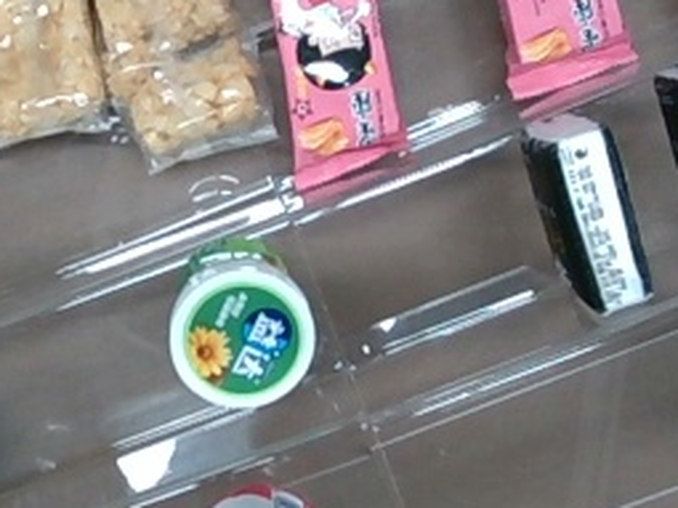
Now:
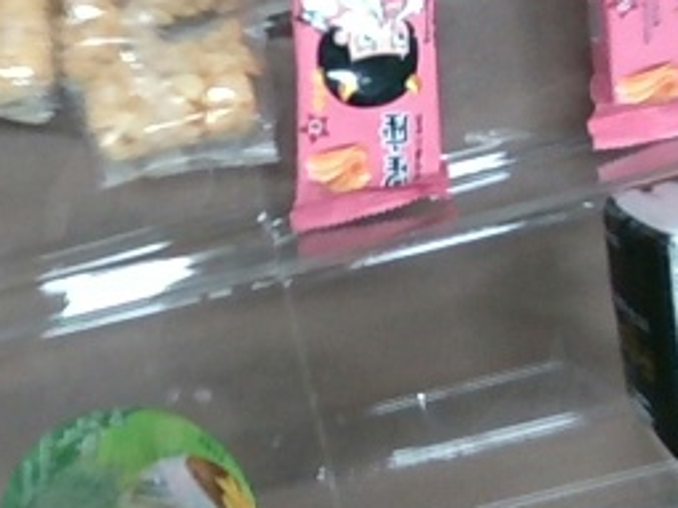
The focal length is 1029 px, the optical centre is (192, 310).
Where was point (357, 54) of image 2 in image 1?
[326, 51]
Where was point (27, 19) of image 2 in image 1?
[80, 57]
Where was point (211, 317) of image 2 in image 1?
hidden
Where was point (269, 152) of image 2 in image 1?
[271, 133]
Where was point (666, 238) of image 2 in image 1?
[555, 146]
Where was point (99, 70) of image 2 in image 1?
[137, 88]
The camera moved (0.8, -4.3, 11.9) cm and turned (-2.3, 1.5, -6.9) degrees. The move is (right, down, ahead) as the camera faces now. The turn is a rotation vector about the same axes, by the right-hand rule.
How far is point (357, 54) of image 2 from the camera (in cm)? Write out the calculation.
Same point in image 1: (326, 51)
Lens distortion: small
Corrected for the turn = (326, 51) rotated by (2.3, -1.5, 6.9) degrees = (333, 24)
Disparity in y = 24 - 54 = -30 px
Pixels from centre = 24 - 310 = -286 px
Depth = (focal length · move down - pixels from centre · move ahead) / disparity = (1029 · (-4.3) - (-286) · 11.9) / (-30) = (-4424.7 - (-3403.4)) / (-30) = -1021.3 / (-30) = 34.0 cm
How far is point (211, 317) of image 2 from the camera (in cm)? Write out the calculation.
Same point in image 1: hidden, so can't triangulate
Depth ≈ 42.9 cm
